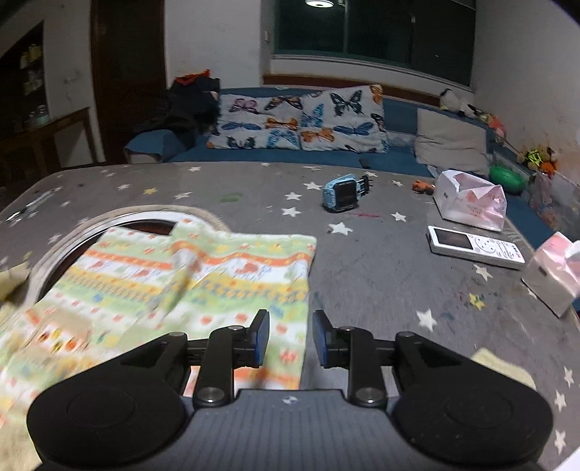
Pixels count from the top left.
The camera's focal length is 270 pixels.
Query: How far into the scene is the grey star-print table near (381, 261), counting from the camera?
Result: 11.6 in.
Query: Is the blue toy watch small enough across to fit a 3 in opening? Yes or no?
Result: Yes.
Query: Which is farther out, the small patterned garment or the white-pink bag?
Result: The white-pink bag.
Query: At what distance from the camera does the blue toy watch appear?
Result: 14.5 in.
